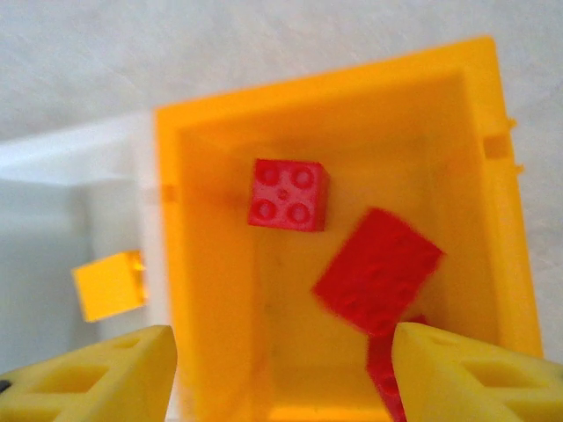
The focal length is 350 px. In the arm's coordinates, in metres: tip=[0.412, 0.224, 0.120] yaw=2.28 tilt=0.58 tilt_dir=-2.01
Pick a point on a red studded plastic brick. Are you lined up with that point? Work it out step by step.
Red studded plastic brick: pixel (378, 268)
Going straight down, the gripper lands at: (320, 299)
Gap right in the image ≈ 0.025 m
Gap up in the image ≈ 0.014 m
Image right, in the arm's axes = (cos(yaw), sin(yaw)) = (cos(2.28), sin(2.28)) = (-0.651, 0.759)
Image up, in the arm's axes = (-sin(yaw), cos(yaw)) = (-0.759, -0.651)
Move = gap right × image right + gap up × image up = 0.025 × (-0.651, 0.759) + 0.014 × (-0.759, -0.651) = (-0.027, 0.010) m
Goal = tip + move = (0.412, 0.224) + (-0.027, 0.010) = (0.385, 0.234) m
Length of the move = √((-0.027)² + 0.010²) = 0.029 m
Lined up (within 0.02 m)? 0.029 ≥ 0.02, so no
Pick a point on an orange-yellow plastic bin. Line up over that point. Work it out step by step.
Orange-yellow plastic bin: pixel (204, 290)
Going straight down, the gripper lands at: (320, 299)
Gap right in the image ≈ -0.044 m
Gap up in the image ≈ 0.007 m
Image right, in the arm's axes = (cos(yaw), sin(yaw)) = (cos(2.28), sin(2.28)) = (-0.651, 0.759)
Image up, in the arm's axes = (-sin(yaw), cos(yaw)) = (-0.759, -0.651)
Move = gap right × image right + gap up × image up = -0.044 × (-0.651, 0.759) + 0.007 × (-0.759, -0.651) = (0.023, -0.038) m
Goal = tip + move = (0.412, 0.224) + (0.023, -0.038) = (0.435, 0.186) m
Length of the move = √(0.023² + (-0.038)²) = 0.044 m
Lined up to begin with (within 0.02 m)? 0.044 ≥ 0.02, so no
